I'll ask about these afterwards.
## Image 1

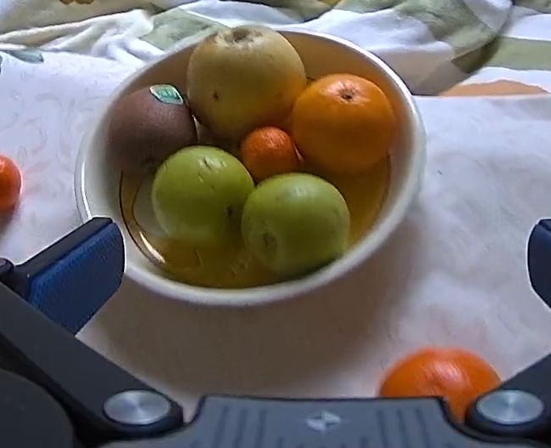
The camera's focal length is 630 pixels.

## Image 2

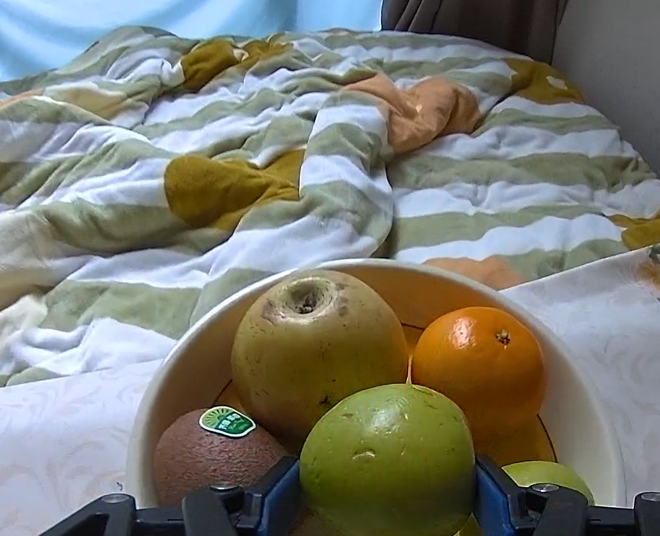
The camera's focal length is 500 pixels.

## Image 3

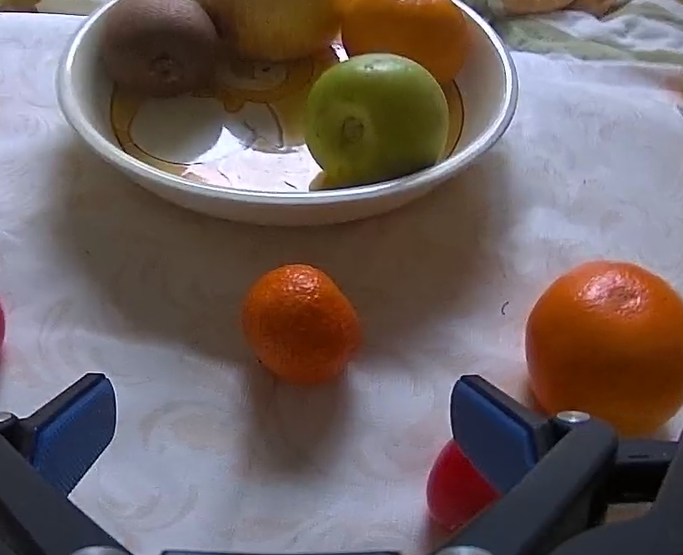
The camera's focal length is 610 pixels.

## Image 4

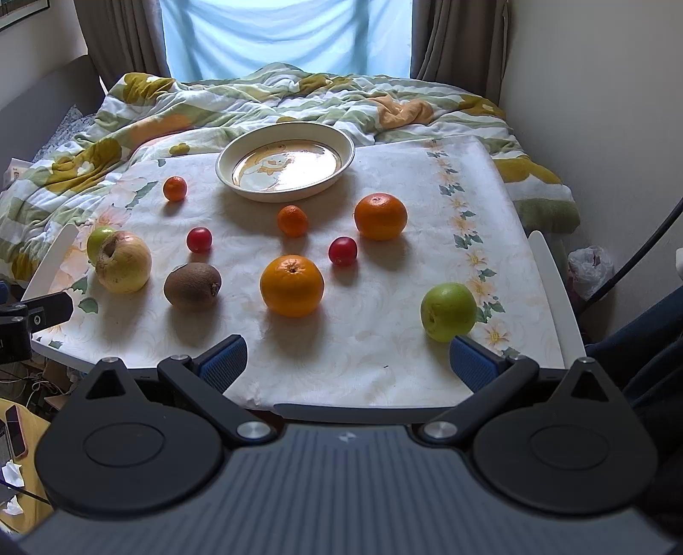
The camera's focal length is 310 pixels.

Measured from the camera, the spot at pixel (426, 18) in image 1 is 612mm away.
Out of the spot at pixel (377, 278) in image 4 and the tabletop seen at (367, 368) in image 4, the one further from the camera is the spot at pixel (377, 278) in image 4.
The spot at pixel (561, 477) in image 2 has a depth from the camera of 141mm.
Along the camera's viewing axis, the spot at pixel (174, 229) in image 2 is 580mm out.
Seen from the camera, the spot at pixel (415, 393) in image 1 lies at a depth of 257mm.
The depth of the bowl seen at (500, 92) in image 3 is 246mm.
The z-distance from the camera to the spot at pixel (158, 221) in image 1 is 333mm.
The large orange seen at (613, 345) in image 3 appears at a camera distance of 165mm.
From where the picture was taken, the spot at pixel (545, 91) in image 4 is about 865mm away.
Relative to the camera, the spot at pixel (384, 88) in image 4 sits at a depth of 1121mm.
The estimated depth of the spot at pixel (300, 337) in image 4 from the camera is 283mm.
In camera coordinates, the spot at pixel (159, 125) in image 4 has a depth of 874mm.
